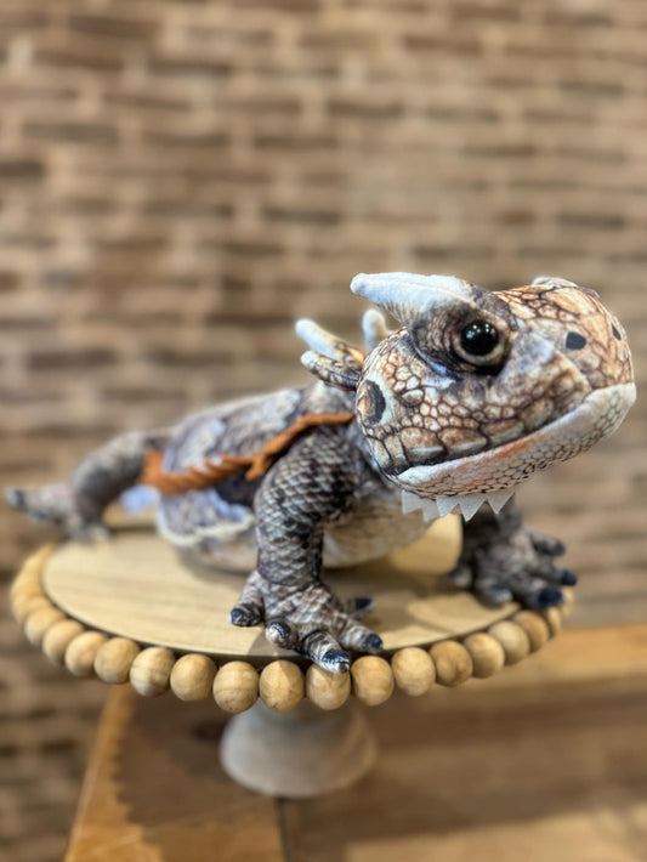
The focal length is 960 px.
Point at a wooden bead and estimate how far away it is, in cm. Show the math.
Position in the image: (236, 687)
Endpoints: (230, 712), (243, 662)
Span in the image = √((243 - 230)² + (712 - 662)²) = 52 px
Real span ≈ 2.1 cm
Distance = focal length · real span / span in the image = 960 · 2.1 / 52 = 38.8 cm
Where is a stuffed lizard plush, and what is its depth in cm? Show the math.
Position in the image: (376, 453)
Endpoints: (75, 536), (629, 356)
Span in the image = √((629 - 75)² + (536 - 356)²) = 583 px
Real span ≈ 25.0 cm
Distance = focal length · real span / span in the image = 960 · 25.0 / 583 = 41.2 cm
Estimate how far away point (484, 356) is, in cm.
35.2
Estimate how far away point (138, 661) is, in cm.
40.8
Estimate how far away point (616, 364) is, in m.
0.354
